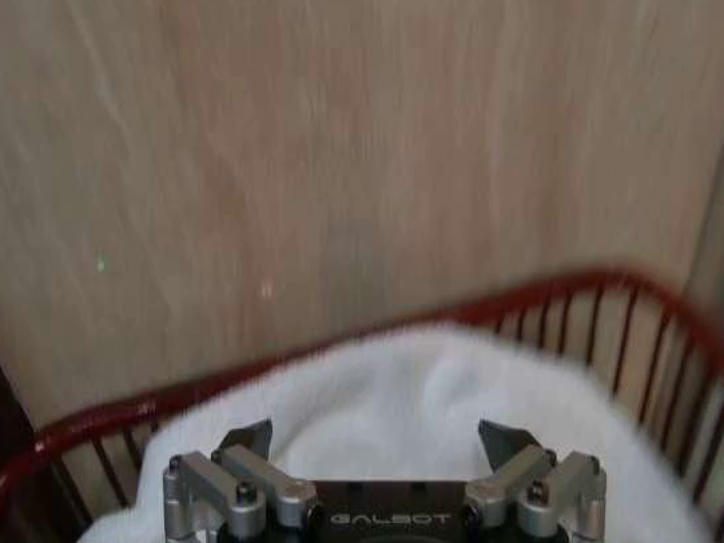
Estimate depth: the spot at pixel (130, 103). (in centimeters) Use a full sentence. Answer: Measured from the camera, the spot at pixel (130, 103) is 22.4 centimeters away.
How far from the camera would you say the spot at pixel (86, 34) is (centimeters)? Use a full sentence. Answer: Measured from the camera, the spot at pixel (86, 34) is 20.9 centimeters away.
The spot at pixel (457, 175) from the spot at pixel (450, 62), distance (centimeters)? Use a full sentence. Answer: The real-world distance between the spot at pixel (457, 175) and the spot at pixel (450, 62) is approximately 5.3 centimeters.
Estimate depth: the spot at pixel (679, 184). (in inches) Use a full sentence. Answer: In camera coordinates, the spot at pixel (679, 184) has a depth of 12.6 inches.
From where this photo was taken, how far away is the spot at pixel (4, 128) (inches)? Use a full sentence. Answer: The z-distance from the camera to the spot at pixel (4, 128) is 8.4 inches.
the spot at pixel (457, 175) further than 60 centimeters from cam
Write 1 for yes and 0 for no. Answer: 0
